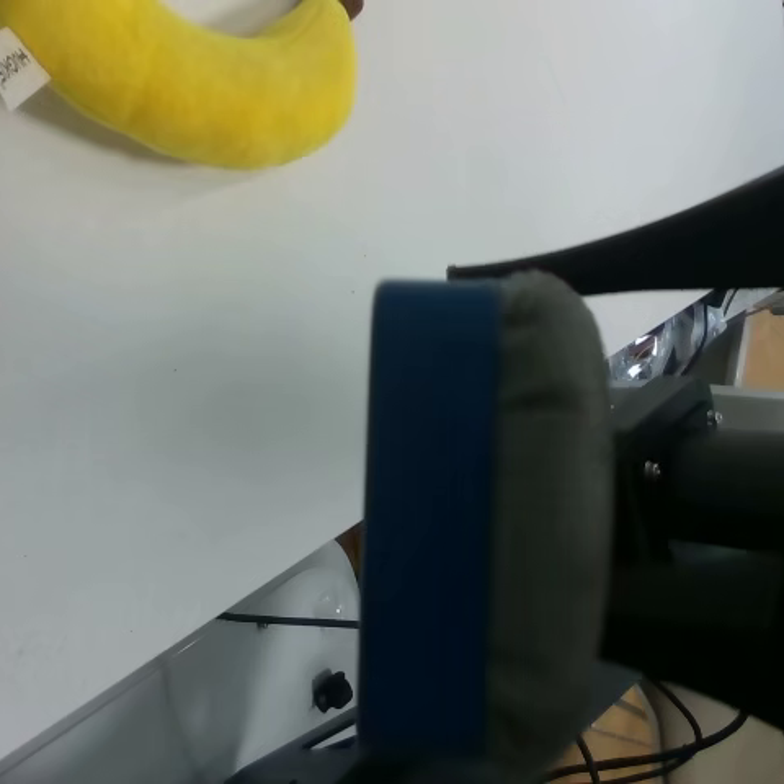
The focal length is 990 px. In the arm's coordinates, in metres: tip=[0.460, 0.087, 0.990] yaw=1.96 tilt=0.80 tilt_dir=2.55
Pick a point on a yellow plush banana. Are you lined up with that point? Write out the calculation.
Yellow plush banana: pixel (206, 97)
Where the gripper would land if lowered straight down: (363, 625)
Gap right in the image ≈ 0.110 m (measured parallel to the ground, though from here the point appears left of the landing spot)
Gap up in the image ≈ 0.130 m
Image right, in the arm's axes = (cos(yaw), sin(yaw)) = (cos(1.96), sin(1.96)) = (-0.379, 0.925)
Image up, in the arm's axes = (-sin(yaw), cos(yaw)) = (-0.925, -0.379)
Move = gap right × image right + gap up × image up = 0.110 × (-0.379, 0.925) + 0.130 × (-0.925, -0.379) = (-0.162, 0.052) m
Goal = tip + move = (0.460, 0.087) + (-0.162, 0.052) = (0.298, 0.139) m
Distance to move = √((-0.162)² + 0.052²) = 0.170 m
Lined up (within 0.02 m)? 0.170 ≥ 0.02, so no
